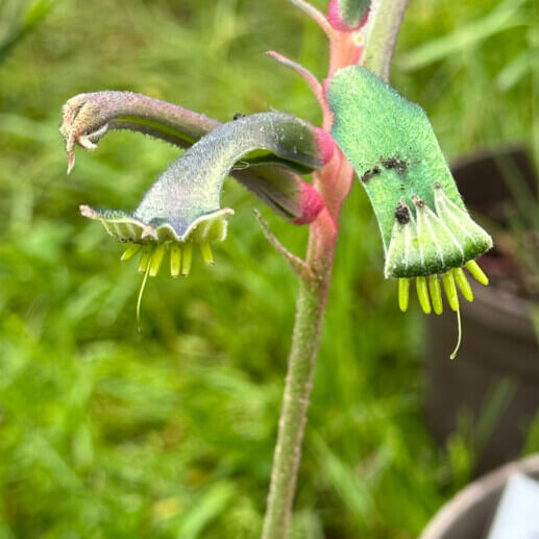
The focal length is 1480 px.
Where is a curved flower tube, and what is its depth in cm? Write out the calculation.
Pixel: (195, 175)
Endpoints: (80, 209), (331, 154)
Apparent size = √((331 - 80)² + (209 - 154)²) = 257 px
True size ≈ 5.3 cm
Depth = focal length × true size / apparent size = 1480 × 5.3 / 257 = 30.5 cm
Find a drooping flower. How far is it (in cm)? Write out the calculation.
Pixel: (407, 189)
Endpoints: (350, 68), (457, 310)
Apparent size = √((457 - 350)² + (310 - 68)²) = 265 px
True size ≈ 5.4 cm
Depth = focal length × true size / apparent size = 1480 × 5.4 / 265 = 30.2 cm
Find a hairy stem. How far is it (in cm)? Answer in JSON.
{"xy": [302, 364], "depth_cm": 36.6}
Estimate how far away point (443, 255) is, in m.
0.289
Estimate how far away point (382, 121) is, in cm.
31.2
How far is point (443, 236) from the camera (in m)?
0.290
